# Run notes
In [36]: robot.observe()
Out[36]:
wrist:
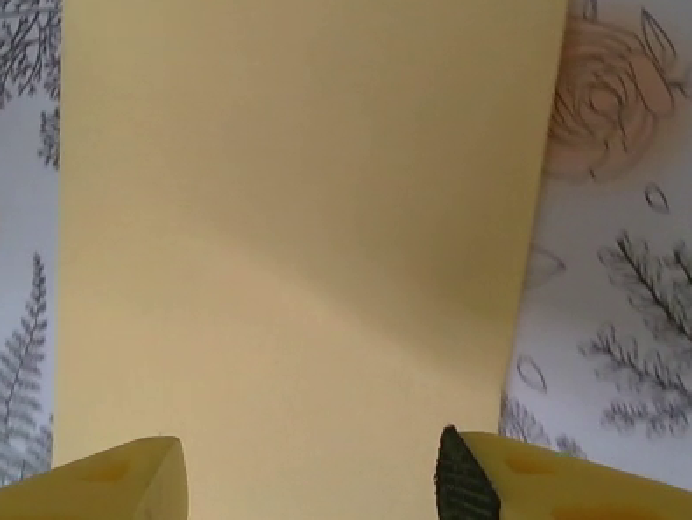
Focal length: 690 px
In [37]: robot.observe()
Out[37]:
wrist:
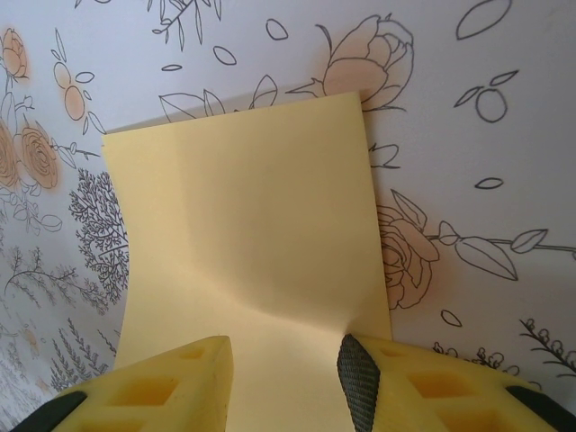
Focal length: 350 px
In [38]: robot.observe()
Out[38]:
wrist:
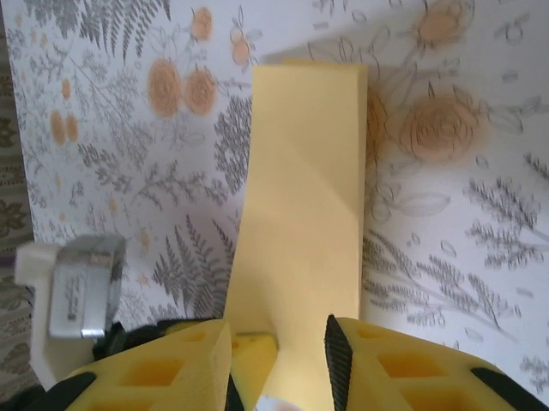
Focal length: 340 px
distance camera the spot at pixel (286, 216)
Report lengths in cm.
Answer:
around 17.6 centimeters
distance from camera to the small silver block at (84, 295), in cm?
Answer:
around 14.9 centimeters
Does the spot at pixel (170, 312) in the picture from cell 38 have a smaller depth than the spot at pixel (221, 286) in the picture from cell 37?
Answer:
no
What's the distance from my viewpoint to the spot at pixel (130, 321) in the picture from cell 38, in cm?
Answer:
around 34.5 centimeters
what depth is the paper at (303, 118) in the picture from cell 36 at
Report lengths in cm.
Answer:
around 12.5 centimeters
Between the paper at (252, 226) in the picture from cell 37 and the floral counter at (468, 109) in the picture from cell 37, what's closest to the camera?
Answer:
the floral counter
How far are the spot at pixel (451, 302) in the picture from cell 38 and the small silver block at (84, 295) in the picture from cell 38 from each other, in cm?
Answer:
around 16.0 centimeters
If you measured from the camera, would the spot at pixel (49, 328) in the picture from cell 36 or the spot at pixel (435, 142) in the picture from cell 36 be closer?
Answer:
the spot at pixel (435, 142) in the picture from cell 36
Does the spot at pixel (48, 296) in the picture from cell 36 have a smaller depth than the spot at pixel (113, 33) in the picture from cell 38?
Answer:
yes
